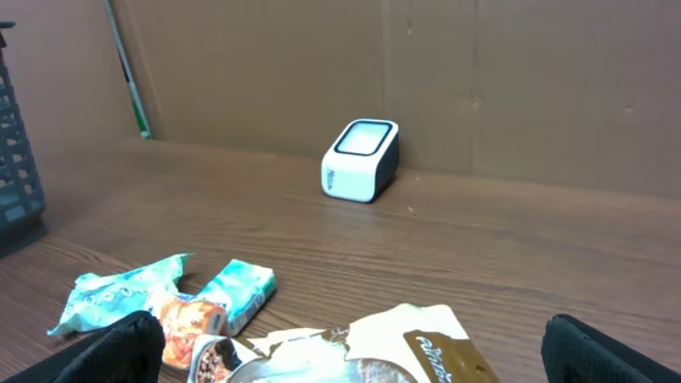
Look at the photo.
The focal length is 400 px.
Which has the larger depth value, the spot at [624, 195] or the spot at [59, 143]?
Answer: spot at [59, 143]
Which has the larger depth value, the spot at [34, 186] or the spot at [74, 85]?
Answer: spot at [74, 85]
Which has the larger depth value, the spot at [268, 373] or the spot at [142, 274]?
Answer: spot at [142, 274]
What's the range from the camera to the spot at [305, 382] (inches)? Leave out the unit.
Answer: 11.0
